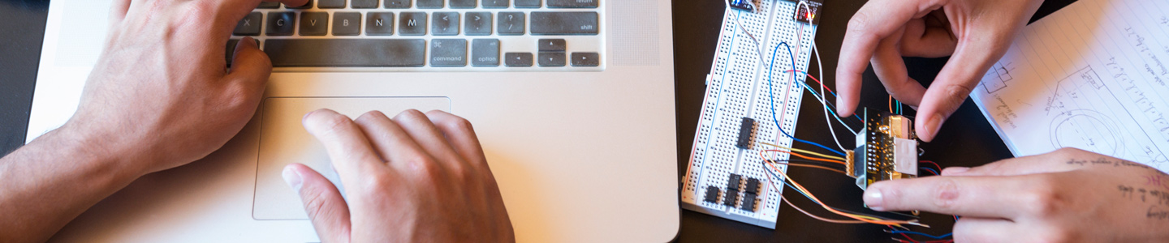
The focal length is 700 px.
- In the real world, how long is the black keyboard key seen at (346, 52)? Report lengths in cm. Digits only.
= 9.1
